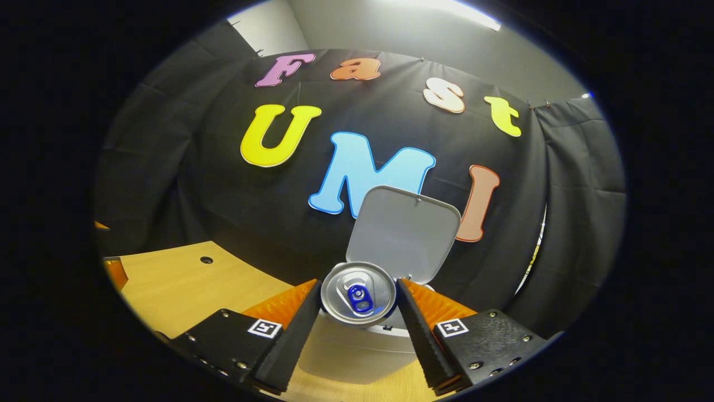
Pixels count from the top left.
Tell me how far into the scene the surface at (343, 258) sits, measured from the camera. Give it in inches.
20.8 inches.
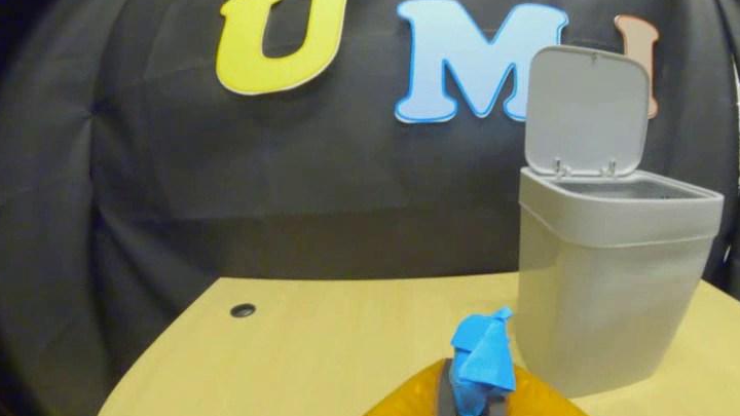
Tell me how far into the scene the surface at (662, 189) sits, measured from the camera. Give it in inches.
12.5 inches.
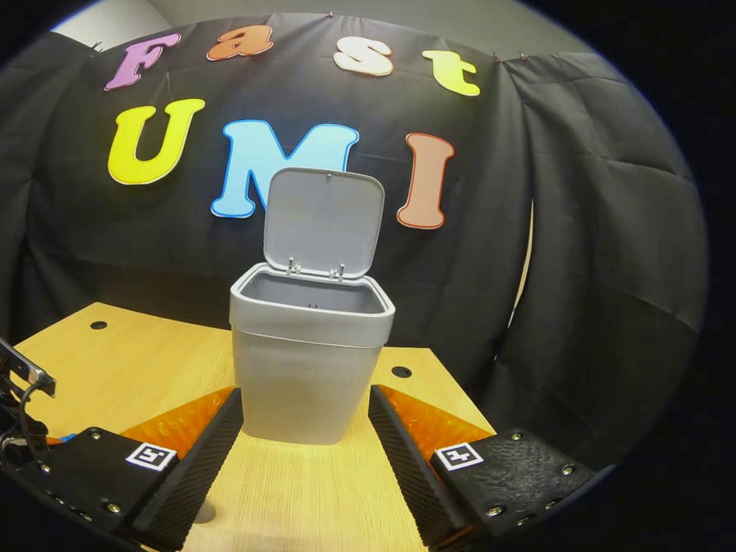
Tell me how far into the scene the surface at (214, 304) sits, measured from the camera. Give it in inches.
23.9 inches.
